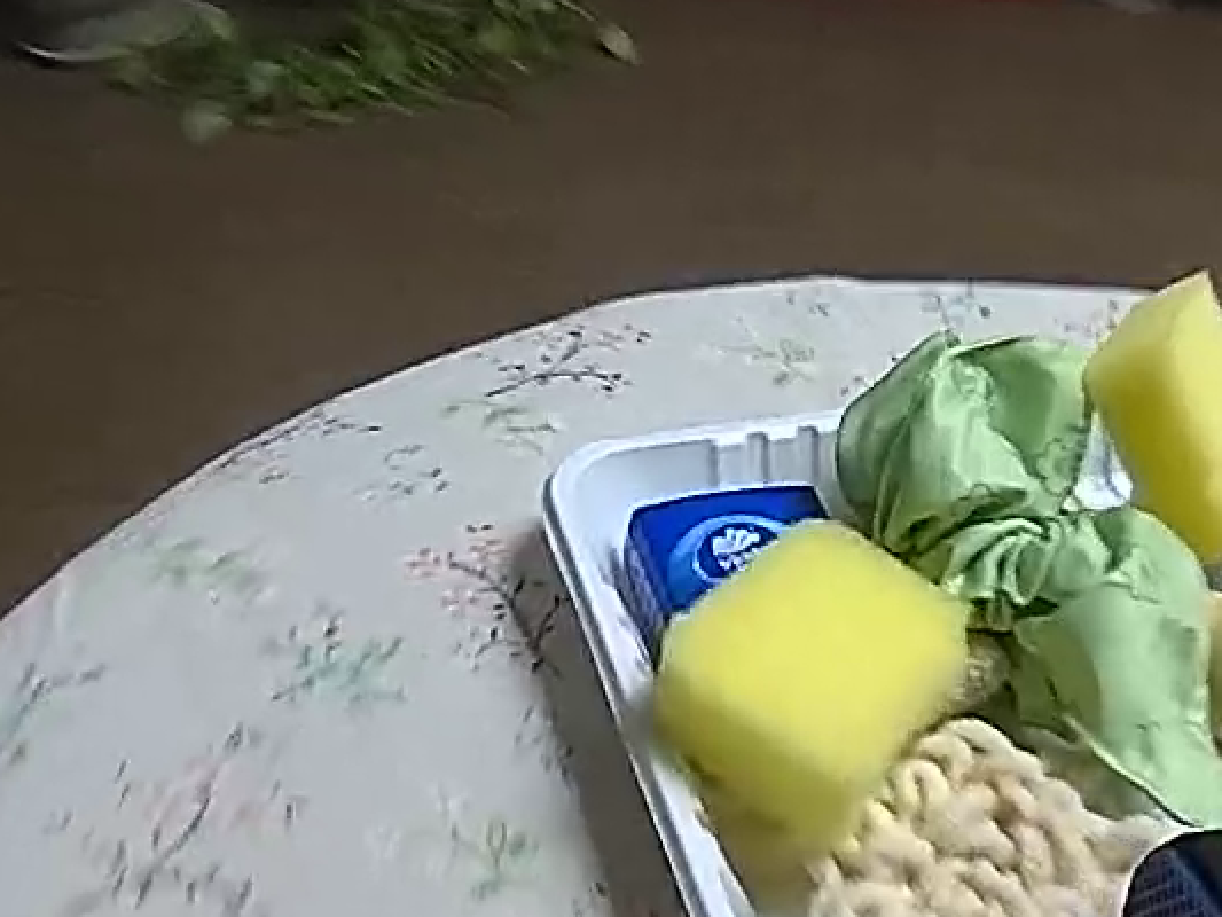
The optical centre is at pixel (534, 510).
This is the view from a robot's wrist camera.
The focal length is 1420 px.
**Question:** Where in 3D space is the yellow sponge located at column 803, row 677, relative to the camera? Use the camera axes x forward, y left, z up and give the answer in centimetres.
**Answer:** (28.6, -5.6, -4.9)

